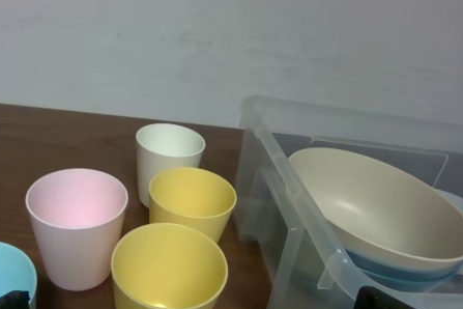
Q: Discarding the one that sits higher in the picture, which of the pink cup seen at (76,200) or the white cup seen at (170,144) is kept?
A: the pink cup
Q: A robot computes the horizontal offset from the white cup seen at (170,144) to the pink cup seen at (76,200) in image pixels, with x increasing rightward. Is that offset positive or negative?
A: negative
Q: If the arm adds an item to the right end of the row formed by the pink cup seen at (76,200) and the white cup seen at (170,144), which one does it go next to, the pink cup seen at (76,200) or the white cup seen at (170,144)?
A: the white cup
Q: Treating the image as a 2D array with row 0 at the bottom, is the pink cup seen at (76,200) in a lower-numbered row than the white cup seen at (170,144)?
A: yes
